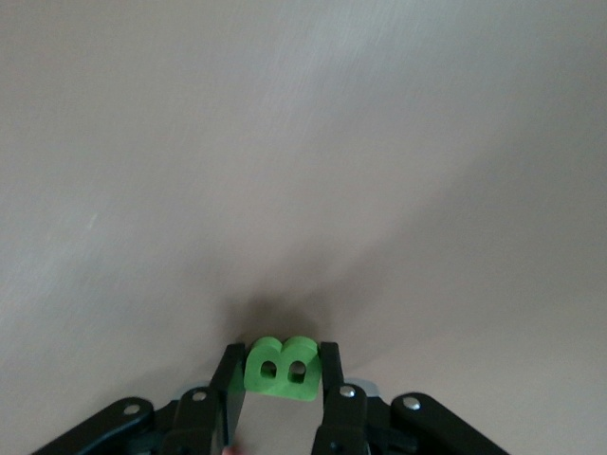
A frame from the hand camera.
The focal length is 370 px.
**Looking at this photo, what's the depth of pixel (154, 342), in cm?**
About 15.9 centimetres

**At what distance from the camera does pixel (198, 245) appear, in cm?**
About 15.5 centimetres

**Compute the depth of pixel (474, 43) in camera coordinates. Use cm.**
About 15.3 centimetres

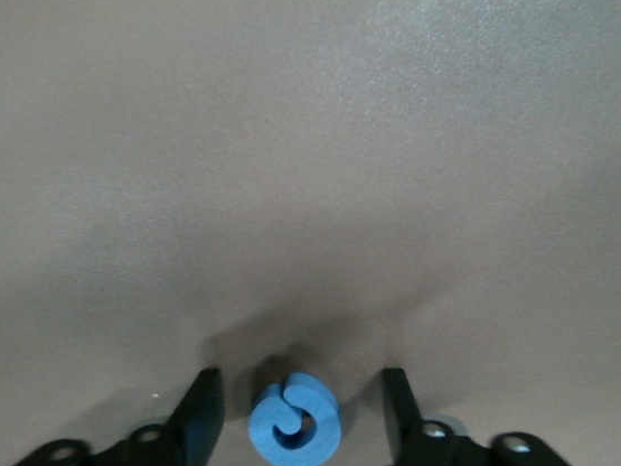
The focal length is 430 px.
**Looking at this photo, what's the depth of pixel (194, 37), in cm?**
About 13.7 centimetres

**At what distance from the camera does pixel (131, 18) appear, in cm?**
About 13.7 centimetres

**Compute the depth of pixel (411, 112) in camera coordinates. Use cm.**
About 13.7 centimetres

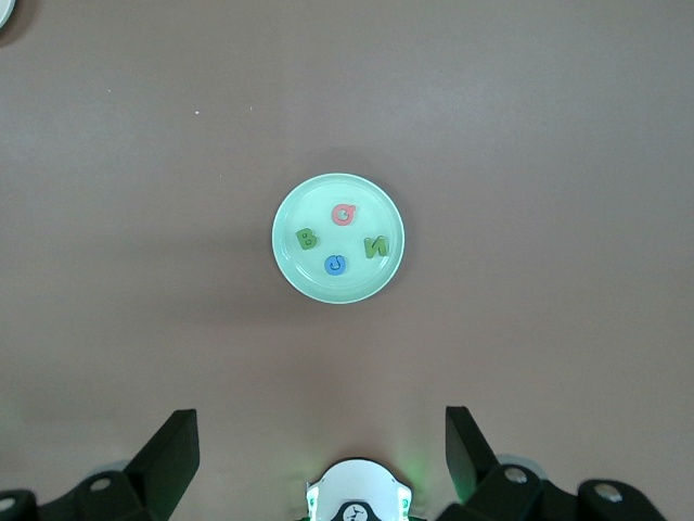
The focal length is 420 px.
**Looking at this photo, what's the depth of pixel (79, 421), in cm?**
About 75.5 centimetres

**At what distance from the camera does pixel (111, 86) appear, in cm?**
About 61.5 centimetres

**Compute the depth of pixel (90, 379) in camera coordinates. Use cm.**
About 73.3 centimetres

